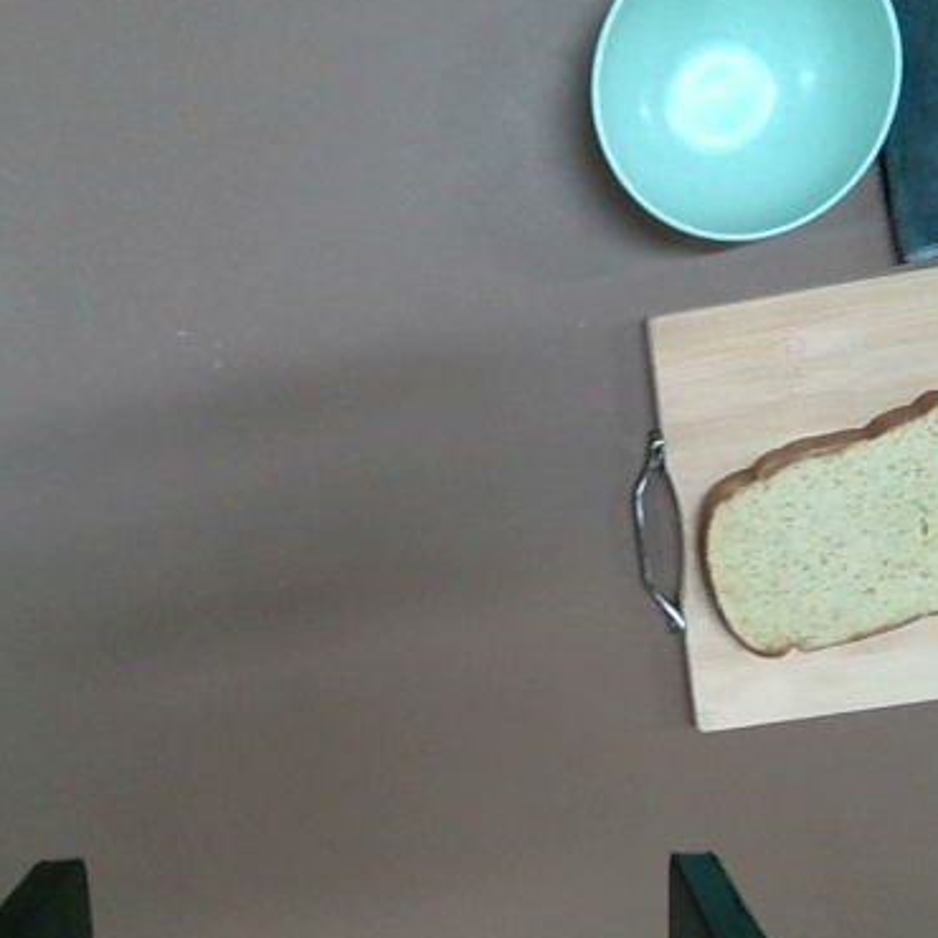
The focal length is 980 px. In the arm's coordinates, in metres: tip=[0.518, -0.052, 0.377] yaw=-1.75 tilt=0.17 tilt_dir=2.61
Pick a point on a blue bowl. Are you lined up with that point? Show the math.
Blue bowl: at (749, 64)
Going straight down, the gripper lands at: (461, 432)
Gap right in the image ≈ 0.137 m
Gap up in the image ≈ 0.179 m
Image right, in the arm's axes = (cos(yaw), sin(yaw)) = (cos(-1.75), sin(-1.75)) = (-0.178, -0.984)
Image up, in the arm's axes = (-sin(yaw), cos(yaw)) = (0.984, -0.178)
Move = gap right × image right + gap up × image up = 0.137 × (-0.178, -0.984) + 0.179 × (0.984, -0.178) = (0.152, -0.167) m
Target = tip + move = (0.518, -0.052) + (0.152, -0.167) = (0.670, -0.219) m
Distance to move = √(0.152² + (-0.167)²) = 0.226 m
Lined up (within 0.02 m)? 0.226 ≥ 0.02, so no
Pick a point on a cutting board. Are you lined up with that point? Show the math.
Cutting board: at (759, 376)
Going straight down, the gripper lands at: (461, 432)
Gap right in the image ≈ 0.153 m
Gap up in the image ≈ 0.032 m
Image right, in the arm's axes = (cos(yaw), sin(yaw)) = (cos(-1.75), sin(-1.75)) = (-0.178, -0.984)
Image up, in the arm's axes = (-sin(yaw), cos(yaw)) = (0.984, -0.178)
Move = gap right × image right + gap up × image up = 0.153 × (-0.178, -0.984) + 0.032 × (0.984, -0.178) = (0.004, -0.156) m
Target = tip + move = (0.518, -0.052) + (0.004, -0.156) = (0.522, -0.208) m
Distance to move = √(0.004² + (-0.156)²) = 0.156 m
Lined up (within 0.02 m)? 0.156 ≥ 0.02, so no
